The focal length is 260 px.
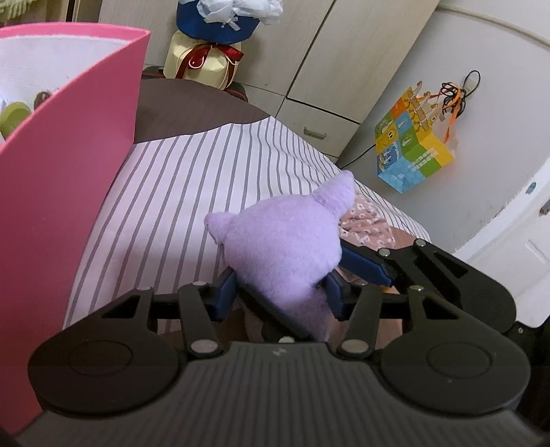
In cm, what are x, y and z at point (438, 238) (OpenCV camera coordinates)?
(41.4, 6.9, 56.5)

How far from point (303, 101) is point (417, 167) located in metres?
0.484

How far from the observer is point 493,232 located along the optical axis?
1.484ft

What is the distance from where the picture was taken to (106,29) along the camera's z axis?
0.410 ft

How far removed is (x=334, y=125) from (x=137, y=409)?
1.047 metres

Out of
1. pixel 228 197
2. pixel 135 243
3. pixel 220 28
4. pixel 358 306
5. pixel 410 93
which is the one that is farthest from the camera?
pixel 410 93

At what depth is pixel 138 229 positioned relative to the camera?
0.536 ft

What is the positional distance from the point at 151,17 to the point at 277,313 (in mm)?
844

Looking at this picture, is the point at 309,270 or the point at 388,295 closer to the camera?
the point at 388,295

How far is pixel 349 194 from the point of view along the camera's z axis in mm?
148

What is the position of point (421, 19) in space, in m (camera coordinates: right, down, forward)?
(0.520, -0.692, 0.616)

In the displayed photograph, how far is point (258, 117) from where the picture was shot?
357 millimetres

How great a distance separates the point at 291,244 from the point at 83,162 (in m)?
0.123

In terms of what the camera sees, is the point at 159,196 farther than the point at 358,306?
Yes

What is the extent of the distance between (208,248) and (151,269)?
4.5 cm

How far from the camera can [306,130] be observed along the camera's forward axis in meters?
0.973

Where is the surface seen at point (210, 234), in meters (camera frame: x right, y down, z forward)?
(-0.048, 0.016, 0.182)

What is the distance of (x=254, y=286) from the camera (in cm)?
12.4

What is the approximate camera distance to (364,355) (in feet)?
0.185

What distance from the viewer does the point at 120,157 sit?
0.181m

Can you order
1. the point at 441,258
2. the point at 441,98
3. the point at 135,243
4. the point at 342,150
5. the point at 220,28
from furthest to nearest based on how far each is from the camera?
1. the point at 342,150
2. the point at 441,98
3. the point at 220,28
4. the point at 135,243
5. the point at 441,258

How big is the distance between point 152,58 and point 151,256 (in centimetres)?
77.1

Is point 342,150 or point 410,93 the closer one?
point 410,93
